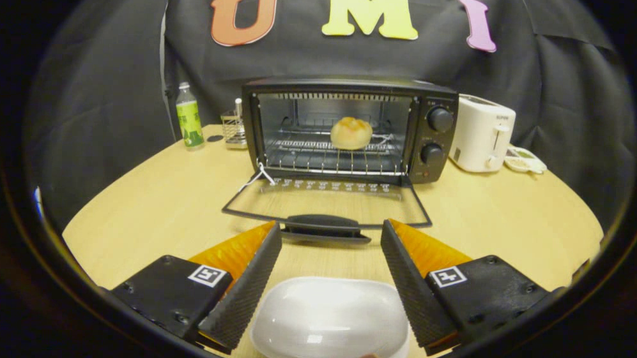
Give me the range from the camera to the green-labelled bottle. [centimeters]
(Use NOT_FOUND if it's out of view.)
44.0
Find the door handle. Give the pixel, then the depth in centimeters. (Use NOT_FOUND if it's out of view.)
(x=327, y=225), 21.7 cm
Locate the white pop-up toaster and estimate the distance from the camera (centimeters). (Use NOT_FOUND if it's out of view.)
(x=482, y=132), 33.9 cm
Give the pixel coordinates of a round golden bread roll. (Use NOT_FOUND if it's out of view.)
(x=351, y=132)
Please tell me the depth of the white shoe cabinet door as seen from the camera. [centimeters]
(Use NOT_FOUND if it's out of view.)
NOT_FOUND
